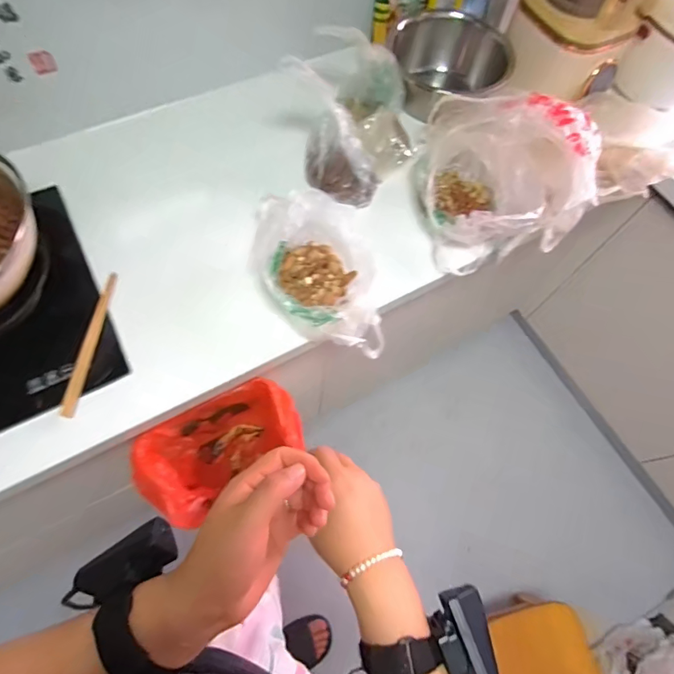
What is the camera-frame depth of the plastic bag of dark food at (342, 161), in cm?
78.6
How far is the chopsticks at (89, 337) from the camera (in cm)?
67.0
